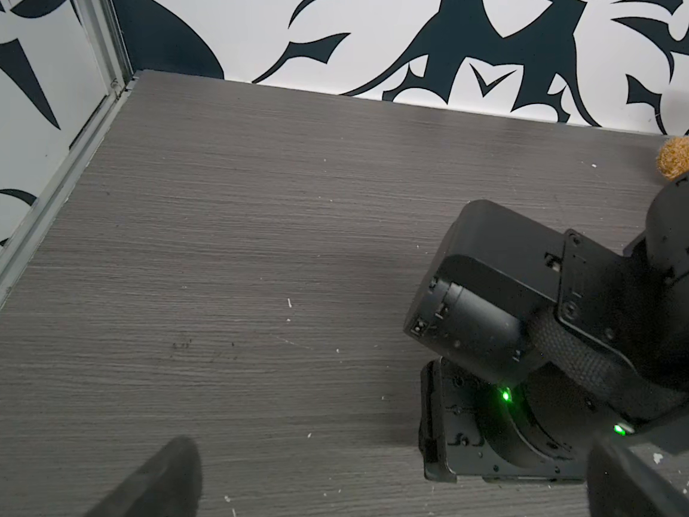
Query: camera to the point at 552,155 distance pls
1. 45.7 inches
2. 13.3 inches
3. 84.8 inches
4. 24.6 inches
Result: 4. 24.6 inches
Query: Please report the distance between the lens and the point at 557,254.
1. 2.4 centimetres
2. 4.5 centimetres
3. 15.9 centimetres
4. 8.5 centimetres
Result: 3. 15.9 centimetres
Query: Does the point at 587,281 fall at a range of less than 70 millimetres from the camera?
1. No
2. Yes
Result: 1. No
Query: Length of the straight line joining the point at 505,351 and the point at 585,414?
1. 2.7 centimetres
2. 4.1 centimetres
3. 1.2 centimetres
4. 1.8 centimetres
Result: 2. 4.1 centimetres
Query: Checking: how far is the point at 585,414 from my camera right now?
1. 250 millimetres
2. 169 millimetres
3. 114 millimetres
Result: 2. 169 millimetres
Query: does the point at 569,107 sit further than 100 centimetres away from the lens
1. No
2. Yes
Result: 1. No
